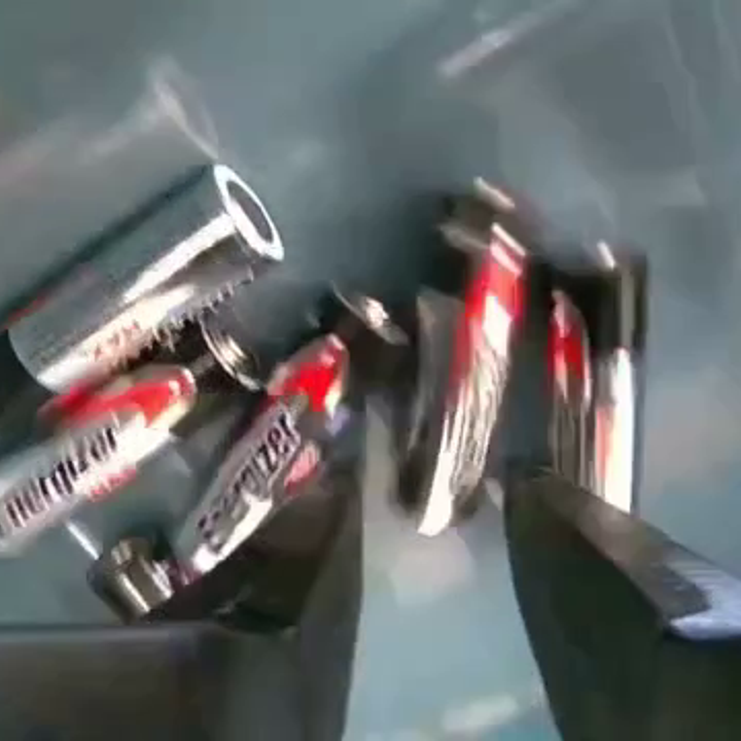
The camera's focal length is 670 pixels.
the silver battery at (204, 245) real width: 15 mm
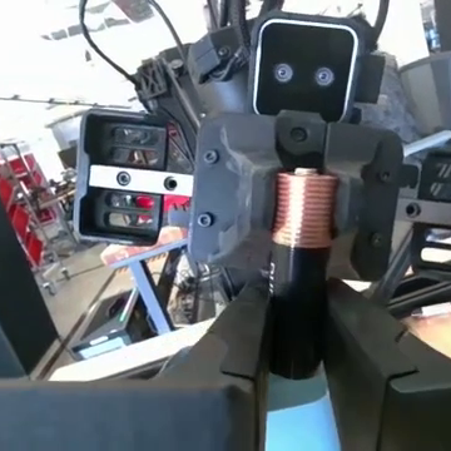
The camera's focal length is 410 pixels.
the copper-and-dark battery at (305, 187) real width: 13 mm
